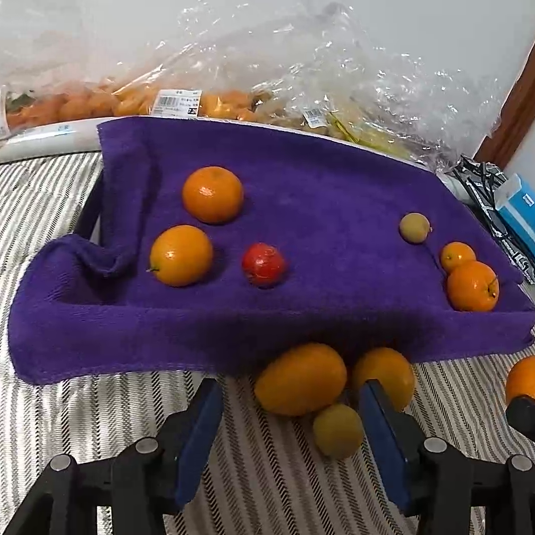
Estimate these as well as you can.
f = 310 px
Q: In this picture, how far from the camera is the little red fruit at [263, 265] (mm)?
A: 167
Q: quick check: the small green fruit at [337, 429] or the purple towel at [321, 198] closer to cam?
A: small green fruit
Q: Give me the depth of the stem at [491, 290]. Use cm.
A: 19.6
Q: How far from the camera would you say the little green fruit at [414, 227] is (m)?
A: 0.245
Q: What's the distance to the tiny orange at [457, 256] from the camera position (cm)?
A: 23.0
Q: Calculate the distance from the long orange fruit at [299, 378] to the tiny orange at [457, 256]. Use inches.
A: 7.2
